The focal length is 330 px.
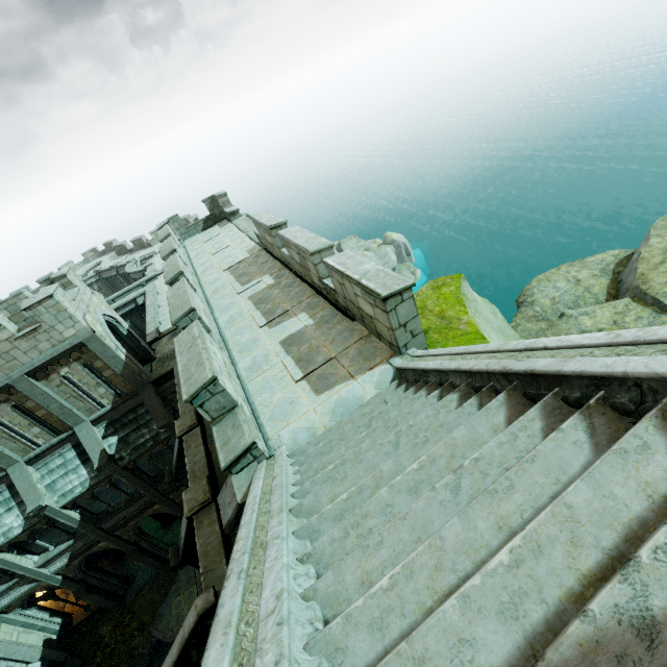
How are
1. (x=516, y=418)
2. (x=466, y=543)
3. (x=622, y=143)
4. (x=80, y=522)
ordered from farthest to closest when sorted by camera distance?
(x=622, y=143) → (x=80, y=522) → (x=516, y=418) → (x=466, y=543)

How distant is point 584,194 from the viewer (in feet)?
198

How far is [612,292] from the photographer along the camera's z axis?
11.4 metres

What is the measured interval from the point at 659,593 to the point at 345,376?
5203 mm

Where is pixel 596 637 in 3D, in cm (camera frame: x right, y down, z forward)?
(82, 95, 104)

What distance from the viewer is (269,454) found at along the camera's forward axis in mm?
5410

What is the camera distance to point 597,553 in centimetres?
136

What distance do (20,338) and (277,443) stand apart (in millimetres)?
14138

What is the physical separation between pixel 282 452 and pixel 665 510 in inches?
171

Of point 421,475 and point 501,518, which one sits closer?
point 501,518

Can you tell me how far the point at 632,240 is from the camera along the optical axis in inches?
1907

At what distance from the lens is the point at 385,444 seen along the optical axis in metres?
3.34

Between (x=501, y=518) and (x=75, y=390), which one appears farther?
(x=75, y=390)

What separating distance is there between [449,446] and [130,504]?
20.7 metres

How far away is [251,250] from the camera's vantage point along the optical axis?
13.2m

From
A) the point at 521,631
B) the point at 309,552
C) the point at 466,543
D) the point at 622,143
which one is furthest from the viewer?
the point at 622,143

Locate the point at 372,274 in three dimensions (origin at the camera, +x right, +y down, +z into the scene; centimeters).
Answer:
(69, -104, 587)

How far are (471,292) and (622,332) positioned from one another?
578 cm

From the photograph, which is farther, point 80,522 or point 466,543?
point 80,522

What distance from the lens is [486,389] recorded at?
124 inches

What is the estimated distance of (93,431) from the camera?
1585cm

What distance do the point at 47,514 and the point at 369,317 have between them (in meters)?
19.0

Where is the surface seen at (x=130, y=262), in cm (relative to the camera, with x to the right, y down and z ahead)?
(-2388, -841, 3928)
